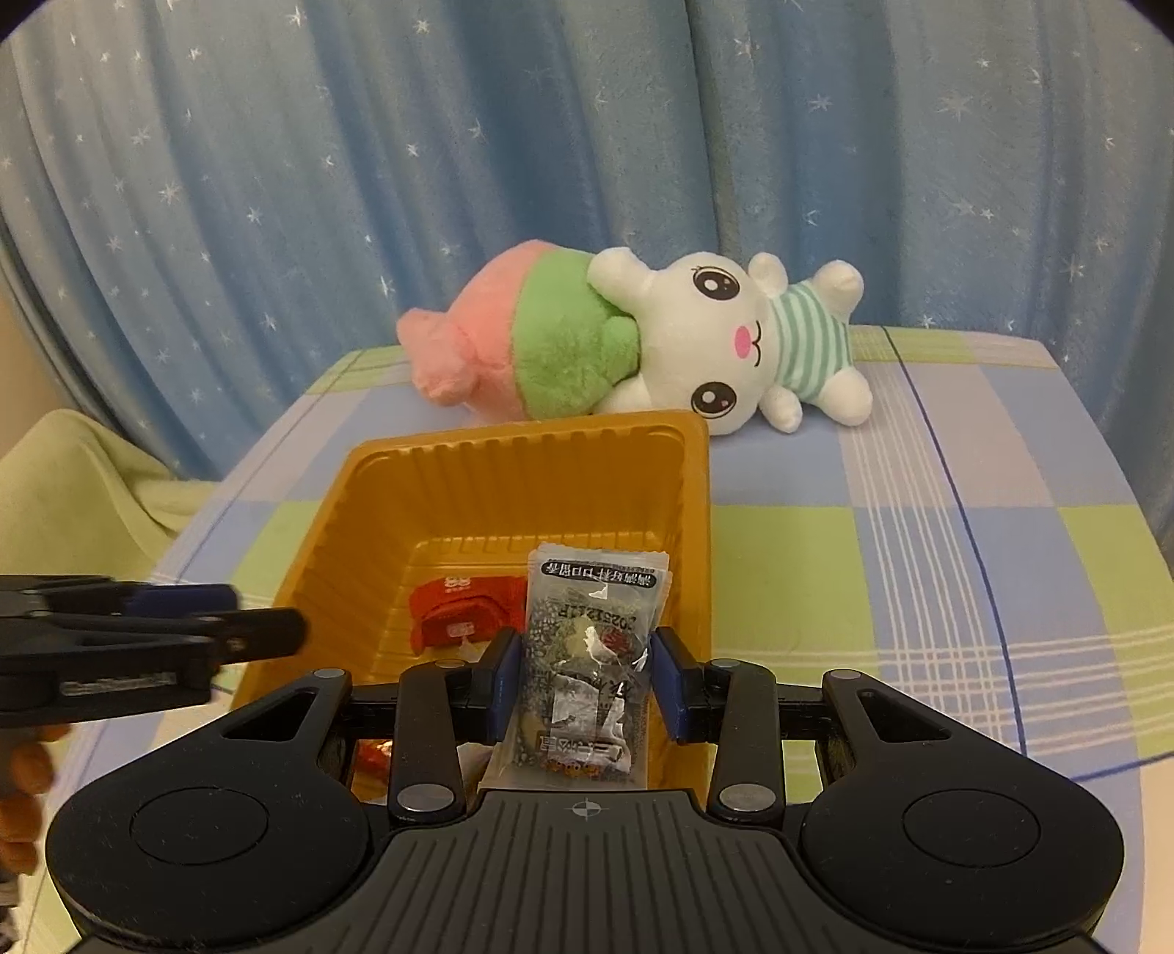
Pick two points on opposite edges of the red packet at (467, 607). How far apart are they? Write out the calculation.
True size: about 3.4 cm
Edge pixels: (466, 578), (469, 643)
Size in pixels = sqrt((469 - 466)^2 + (643 - 578)^2) = 65 px
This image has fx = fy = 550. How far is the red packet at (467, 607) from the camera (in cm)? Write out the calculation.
Distance from the camera = focal length * true size / size in pixels = 550 * 3.4 / 65 = 28.8 cm
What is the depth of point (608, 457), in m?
0.292
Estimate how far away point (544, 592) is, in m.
0.147
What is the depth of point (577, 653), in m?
0.137
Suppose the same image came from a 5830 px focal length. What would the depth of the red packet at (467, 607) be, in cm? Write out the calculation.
Distance from the camera = focal length * true size / size in pixels = 5830 * 3.4 / 65 = 305.0 cm
